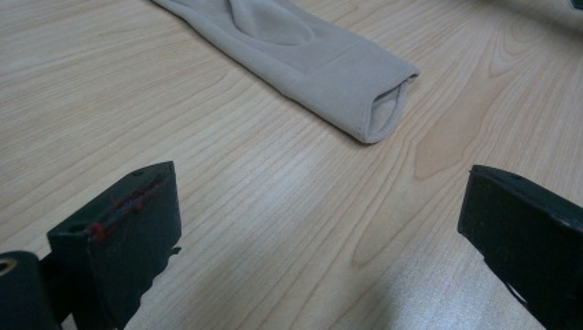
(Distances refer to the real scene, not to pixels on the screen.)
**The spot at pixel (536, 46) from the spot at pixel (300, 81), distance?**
22.1 cm

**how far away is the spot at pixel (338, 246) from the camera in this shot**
12.2 cm

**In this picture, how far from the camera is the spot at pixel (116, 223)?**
6.0 cm

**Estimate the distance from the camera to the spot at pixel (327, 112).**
16.9 cm

